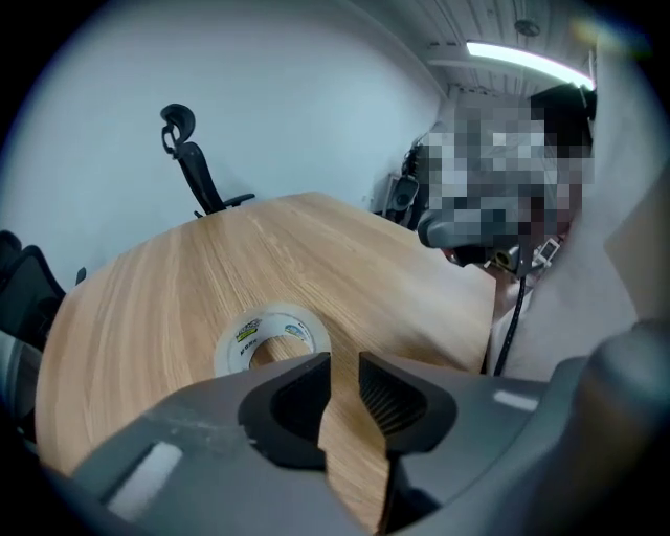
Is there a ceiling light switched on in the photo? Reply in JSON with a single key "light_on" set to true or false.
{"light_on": true}

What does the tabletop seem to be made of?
It seems to be made of light brown wood or a wood-look laminate.

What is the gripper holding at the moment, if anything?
The gripper isn't holding anything; its jaws are open and empty.

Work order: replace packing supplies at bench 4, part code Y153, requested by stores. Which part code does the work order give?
The work order gives part code Y153.

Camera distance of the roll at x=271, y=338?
Around 18cm

